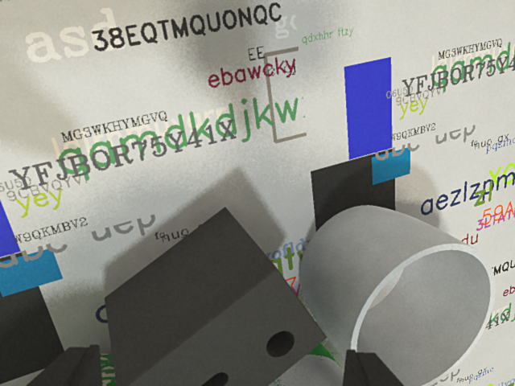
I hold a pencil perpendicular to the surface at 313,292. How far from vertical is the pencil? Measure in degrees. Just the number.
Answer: 84
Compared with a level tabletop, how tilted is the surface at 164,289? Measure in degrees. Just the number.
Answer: 90
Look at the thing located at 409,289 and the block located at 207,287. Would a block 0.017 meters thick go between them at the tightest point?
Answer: No.
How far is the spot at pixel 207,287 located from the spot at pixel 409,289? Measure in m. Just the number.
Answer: 0.124
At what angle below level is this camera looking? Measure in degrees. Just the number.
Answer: 60
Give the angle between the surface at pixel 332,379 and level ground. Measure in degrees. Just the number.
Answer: 90
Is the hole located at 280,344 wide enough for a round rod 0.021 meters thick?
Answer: No.
